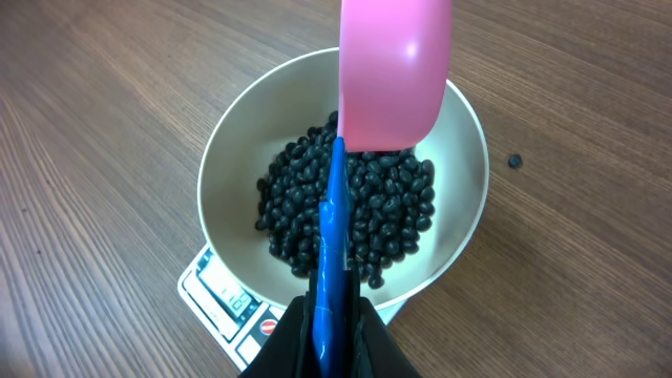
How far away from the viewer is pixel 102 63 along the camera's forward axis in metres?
0.441

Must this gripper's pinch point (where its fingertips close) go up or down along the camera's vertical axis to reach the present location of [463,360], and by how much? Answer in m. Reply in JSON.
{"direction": "down", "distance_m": 0.084}

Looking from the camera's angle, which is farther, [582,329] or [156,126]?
[156,126]

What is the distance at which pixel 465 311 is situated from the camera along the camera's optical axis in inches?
9.59

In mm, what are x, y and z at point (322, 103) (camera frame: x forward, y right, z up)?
(260, -7, 65)

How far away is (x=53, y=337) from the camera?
0.310m

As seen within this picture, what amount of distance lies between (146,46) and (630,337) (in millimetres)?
556

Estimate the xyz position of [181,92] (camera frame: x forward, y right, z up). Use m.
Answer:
(0.388, -0.173, 0.109)

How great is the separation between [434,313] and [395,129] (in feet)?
0.552

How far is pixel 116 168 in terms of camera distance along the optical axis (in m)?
0.368

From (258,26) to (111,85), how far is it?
0.653ft

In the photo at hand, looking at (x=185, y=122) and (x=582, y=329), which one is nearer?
(x=582, y=329)

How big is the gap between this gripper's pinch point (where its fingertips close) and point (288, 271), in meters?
0.140

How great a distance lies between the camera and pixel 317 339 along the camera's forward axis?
7.6 cm

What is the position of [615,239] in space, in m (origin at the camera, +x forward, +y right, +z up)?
(0.239, 0.201, -0.037)

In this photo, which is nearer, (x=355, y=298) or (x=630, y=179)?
(x=355, y=298)

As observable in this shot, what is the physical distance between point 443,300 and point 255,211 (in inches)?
6.02

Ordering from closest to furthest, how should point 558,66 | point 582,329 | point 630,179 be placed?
1. point 582,329
2. point 630,179
3. point 558,66

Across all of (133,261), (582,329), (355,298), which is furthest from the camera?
(133,261)

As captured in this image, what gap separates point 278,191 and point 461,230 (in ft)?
0.422

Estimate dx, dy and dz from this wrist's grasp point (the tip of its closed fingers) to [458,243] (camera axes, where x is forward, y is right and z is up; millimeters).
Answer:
(75, 63, 7)

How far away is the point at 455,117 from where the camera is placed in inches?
7.90

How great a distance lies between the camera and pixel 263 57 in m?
0.381

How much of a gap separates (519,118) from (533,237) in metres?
0.104

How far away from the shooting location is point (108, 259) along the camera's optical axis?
1.072ft

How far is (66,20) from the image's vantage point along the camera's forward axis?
1.632 feet

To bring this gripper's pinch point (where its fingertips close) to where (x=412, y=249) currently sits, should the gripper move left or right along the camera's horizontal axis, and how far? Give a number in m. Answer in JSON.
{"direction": "right", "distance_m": 0.053}
